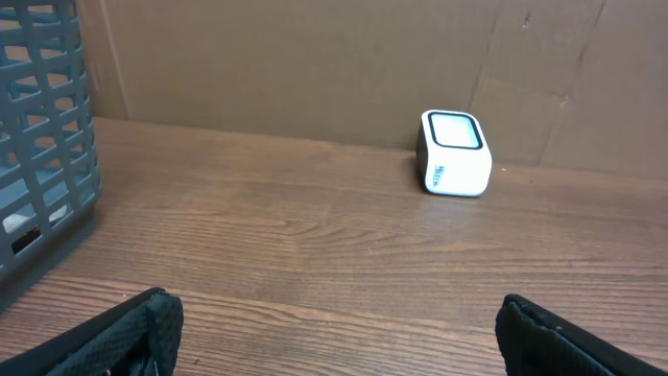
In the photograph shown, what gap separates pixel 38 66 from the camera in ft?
0.825

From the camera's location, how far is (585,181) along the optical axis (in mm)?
561

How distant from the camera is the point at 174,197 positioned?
0.430 metres

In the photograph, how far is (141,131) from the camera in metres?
0.606

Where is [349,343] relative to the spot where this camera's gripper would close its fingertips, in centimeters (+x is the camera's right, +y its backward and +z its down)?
(1.2, -17.6, 9.0)

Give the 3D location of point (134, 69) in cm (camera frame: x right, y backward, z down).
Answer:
(-37.7, -63.1, -22.5)

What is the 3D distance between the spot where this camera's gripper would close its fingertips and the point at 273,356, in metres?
0.192

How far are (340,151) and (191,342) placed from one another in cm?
39.3

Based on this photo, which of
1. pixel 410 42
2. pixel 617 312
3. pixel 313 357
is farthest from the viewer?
pixel 410 42

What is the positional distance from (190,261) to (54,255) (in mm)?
123

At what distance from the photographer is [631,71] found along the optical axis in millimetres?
519

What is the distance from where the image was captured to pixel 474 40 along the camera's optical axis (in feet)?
1.716

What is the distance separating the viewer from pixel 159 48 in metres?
0.603

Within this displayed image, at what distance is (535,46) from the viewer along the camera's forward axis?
517 millimetres

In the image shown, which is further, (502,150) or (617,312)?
(502,150)

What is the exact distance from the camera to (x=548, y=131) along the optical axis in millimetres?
579

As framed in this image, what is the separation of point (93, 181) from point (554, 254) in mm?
507

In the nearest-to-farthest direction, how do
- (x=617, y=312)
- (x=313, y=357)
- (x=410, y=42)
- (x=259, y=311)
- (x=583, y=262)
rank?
(x=313, y=357) → (x=259, y=311) → (x=617, y=312) → (x=583, y=262) → (x=410, y=42)

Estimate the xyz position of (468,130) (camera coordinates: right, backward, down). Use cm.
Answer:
(19.6, -49.8, -8.7)

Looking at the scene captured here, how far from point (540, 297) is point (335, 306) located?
0.202 metres

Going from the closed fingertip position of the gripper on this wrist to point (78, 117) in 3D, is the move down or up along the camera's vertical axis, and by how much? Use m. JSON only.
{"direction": "up", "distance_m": 0.098}

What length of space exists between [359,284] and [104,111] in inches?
26.05

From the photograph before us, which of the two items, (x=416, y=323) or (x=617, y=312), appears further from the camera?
(x=617, y=312)

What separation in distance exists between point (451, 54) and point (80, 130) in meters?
0.504

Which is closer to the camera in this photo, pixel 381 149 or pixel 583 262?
pixel 583 262

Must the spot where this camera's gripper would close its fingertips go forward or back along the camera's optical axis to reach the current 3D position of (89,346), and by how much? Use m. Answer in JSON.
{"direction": "back", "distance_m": 0.030}

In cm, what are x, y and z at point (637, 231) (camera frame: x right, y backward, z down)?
(39.9, -44.2, 5.6)
